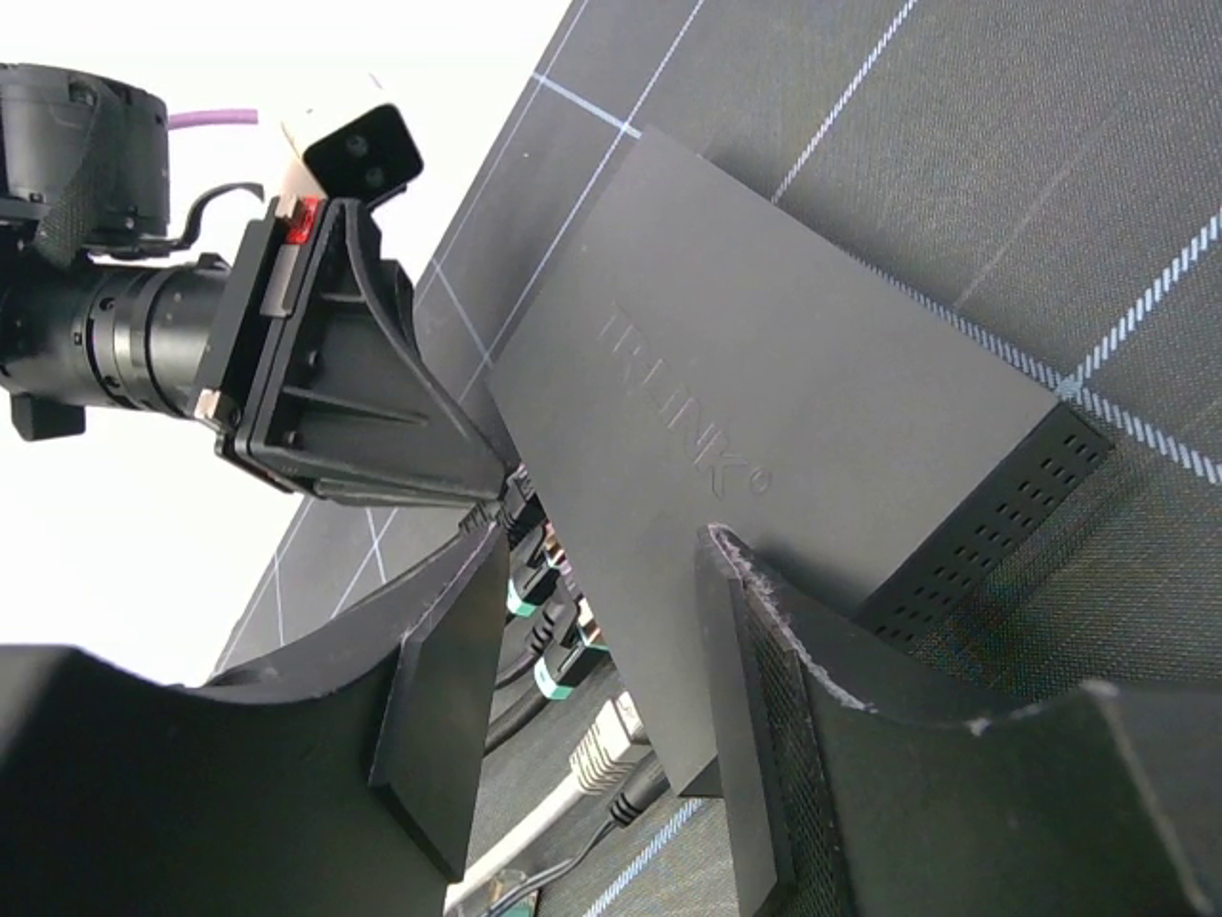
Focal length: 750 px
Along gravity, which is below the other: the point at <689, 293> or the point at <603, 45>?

the point at <603, 45>

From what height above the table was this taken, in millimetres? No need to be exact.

around 137 mm

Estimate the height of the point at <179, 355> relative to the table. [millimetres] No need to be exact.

around 107 mm

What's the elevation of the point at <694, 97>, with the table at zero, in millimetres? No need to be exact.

around 0 mm

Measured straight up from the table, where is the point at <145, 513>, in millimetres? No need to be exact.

around 68 mm

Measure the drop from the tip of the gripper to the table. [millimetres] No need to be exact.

around 45 mm

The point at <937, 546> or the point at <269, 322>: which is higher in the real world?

the point at <269, 322>

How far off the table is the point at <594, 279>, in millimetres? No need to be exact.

around 25 mm

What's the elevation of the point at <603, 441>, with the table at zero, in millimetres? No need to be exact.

around 25 mm

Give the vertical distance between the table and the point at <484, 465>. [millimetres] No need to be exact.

around 21 mm

